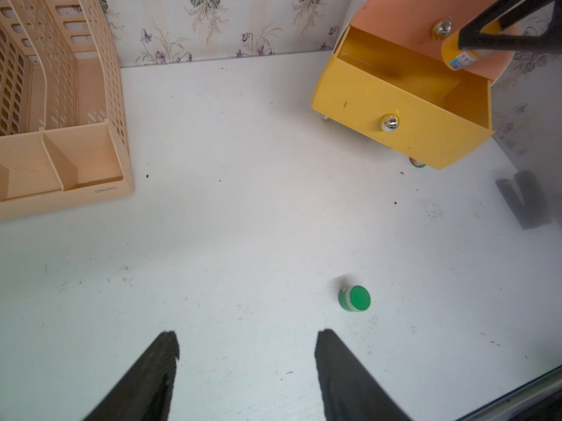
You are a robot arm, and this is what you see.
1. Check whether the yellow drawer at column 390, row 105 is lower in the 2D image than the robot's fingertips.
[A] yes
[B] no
[B]
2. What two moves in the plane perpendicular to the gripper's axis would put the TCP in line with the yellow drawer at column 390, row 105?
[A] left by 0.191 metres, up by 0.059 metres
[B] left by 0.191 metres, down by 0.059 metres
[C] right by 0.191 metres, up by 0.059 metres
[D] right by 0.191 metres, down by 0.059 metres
[C]
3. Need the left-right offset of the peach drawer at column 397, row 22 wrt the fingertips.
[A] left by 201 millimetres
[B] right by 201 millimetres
[B]
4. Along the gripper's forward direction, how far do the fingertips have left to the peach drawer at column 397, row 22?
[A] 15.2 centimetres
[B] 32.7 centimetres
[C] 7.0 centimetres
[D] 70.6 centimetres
[B]
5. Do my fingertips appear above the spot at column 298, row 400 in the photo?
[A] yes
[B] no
[A]
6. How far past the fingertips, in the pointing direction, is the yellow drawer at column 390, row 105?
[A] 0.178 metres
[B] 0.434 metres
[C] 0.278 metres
[C]
